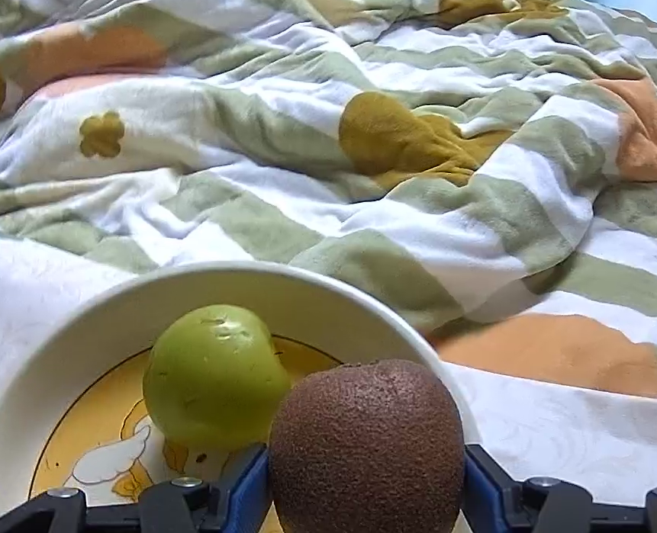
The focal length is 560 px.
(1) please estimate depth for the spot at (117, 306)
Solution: Around 22.7 cm
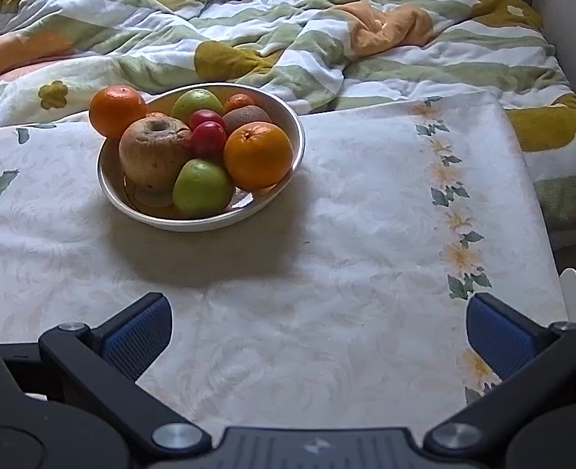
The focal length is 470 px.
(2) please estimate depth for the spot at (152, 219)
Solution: Around 36.8 cm
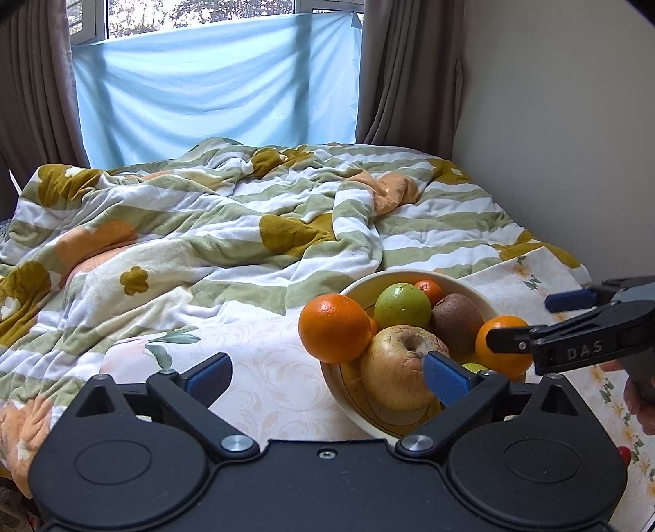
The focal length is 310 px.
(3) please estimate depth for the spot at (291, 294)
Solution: Around 52.9 cm
